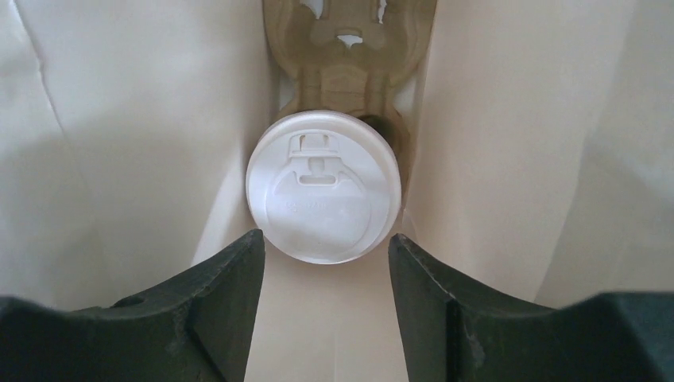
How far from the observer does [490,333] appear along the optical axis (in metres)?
0.054

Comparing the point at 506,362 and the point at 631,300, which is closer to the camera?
the point at 631,300

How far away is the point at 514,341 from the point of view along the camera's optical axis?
50 mm

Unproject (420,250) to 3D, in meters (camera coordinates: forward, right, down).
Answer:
(0.116, 0.030, 0.018)

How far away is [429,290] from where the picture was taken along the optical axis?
8.6 cm

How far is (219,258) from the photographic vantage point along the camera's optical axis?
106 millimetres

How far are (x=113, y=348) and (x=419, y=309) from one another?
73 millimetres

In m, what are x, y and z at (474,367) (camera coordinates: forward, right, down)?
(0.062, 0.026, 0.031)

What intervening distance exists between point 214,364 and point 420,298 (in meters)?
0.056

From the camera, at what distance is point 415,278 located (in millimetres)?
99

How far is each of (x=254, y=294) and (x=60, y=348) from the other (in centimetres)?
8.8

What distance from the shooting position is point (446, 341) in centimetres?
7.3

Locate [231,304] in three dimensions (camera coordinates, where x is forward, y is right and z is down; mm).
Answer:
(97, -29, 31)

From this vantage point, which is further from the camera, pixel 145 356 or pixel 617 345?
pixel 145 356

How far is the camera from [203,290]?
3.16 inches

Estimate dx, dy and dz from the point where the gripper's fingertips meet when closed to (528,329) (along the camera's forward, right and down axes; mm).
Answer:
(-103, 30, 0)

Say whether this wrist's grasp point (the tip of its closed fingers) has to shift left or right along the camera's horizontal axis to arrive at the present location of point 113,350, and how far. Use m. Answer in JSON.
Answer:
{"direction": "left", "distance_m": 0.029}

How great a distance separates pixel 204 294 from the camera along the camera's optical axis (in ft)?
0.257

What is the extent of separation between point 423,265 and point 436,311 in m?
0.020

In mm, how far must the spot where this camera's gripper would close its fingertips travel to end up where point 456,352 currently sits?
87

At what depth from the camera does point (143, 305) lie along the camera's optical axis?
0.067 metres
